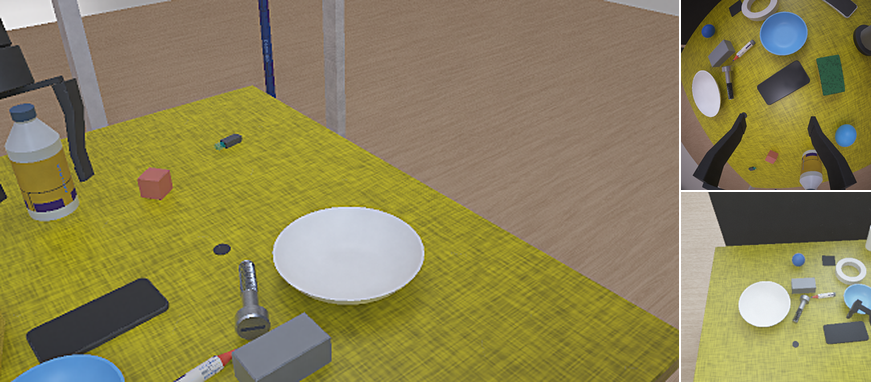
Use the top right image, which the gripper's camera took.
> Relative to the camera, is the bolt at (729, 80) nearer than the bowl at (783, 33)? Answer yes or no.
no
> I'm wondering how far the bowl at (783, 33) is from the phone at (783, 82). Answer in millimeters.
136mm
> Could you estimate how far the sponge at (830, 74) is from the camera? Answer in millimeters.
218mm
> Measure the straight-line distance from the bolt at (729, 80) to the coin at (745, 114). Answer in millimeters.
126mm
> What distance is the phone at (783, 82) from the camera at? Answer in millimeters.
280mm
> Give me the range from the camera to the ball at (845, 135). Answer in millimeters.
219mm
